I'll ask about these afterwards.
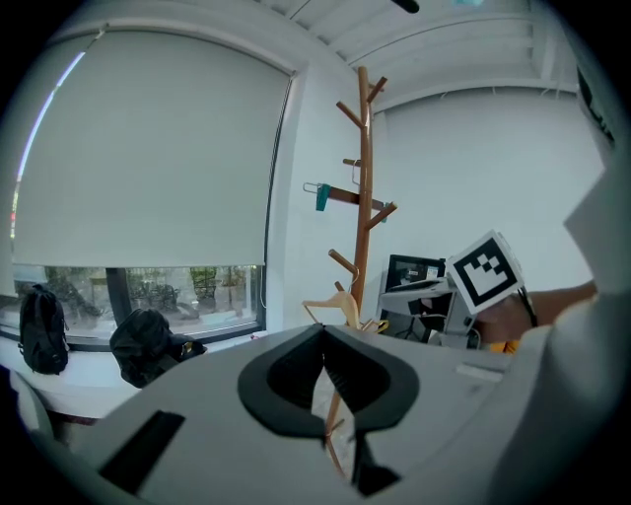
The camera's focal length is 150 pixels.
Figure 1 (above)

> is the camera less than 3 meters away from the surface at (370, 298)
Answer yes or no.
yes
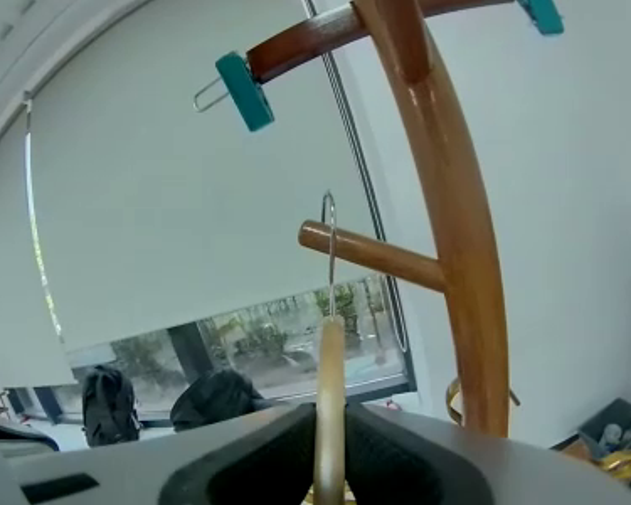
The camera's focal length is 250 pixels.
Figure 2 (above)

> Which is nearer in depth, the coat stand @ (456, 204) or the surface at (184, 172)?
the coat stand @ (456, 204)
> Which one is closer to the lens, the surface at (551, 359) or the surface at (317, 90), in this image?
the surface at (551, 359)
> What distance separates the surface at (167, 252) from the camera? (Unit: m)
about 0.95 meters
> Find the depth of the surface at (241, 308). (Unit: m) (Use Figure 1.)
about 1.07 meters
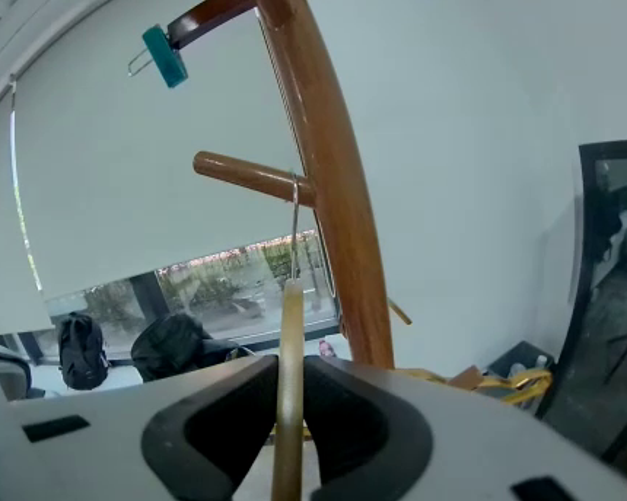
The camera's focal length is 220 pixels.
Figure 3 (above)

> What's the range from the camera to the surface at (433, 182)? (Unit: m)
about 0.64 meters
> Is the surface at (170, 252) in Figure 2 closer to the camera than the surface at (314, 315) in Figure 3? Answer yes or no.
yes
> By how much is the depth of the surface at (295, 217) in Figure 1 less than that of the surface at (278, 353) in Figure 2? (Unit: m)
0.35 meters
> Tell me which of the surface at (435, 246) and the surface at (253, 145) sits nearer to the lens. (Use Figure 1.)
the surface at (253, 145)
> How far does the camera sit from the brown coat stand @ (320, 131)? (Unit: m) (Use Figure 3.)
about 0.11 meters
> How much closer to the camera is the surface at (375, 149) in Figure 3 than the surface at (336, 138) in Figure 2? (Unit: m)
0.24 meters
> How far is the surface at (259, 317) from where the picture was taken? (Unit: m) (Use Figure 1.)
about 1.02 meters
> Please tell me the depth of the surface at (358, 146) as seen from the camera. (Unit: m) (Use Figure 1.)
about 1.18 meters
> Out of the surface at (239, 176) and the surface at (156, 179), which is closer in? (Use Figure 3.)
the surface at (239, 176)
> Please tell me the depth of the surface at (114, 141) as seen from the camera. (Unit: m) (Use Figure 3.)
about 0.71 meters
